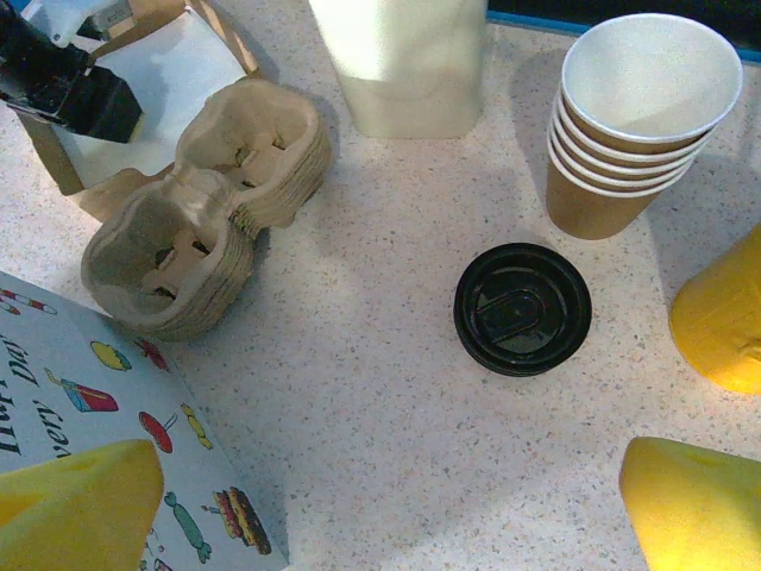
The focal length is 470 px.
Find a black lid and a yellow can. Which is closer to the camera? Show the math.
Black lid: pixel (521, 300), depth ≈ 32.9 cm
Yellow can: pixel (717, 306), depth ≈ 27.2 cm
Comparison: 27.2 < 32.9
Answer: yellow can
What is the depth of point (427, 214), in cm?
39.7
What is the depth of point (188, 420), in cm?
32.9
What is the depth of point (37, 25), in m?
0.368
